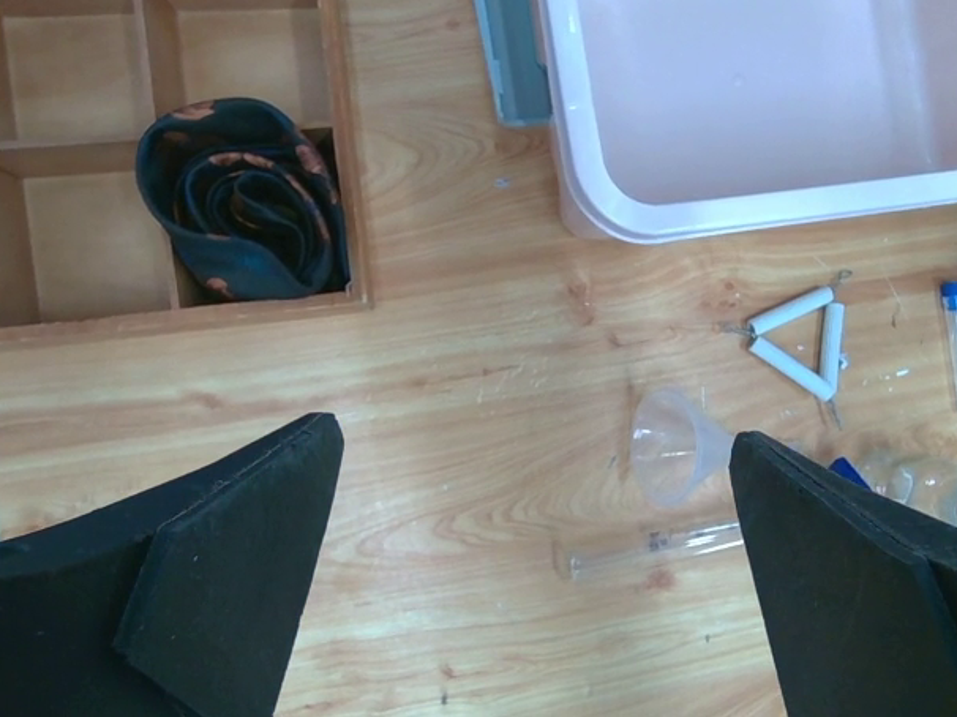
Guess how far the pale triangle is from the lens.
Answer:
40.4cm
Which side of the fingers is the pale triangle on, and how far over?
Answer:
right by 15.0cm
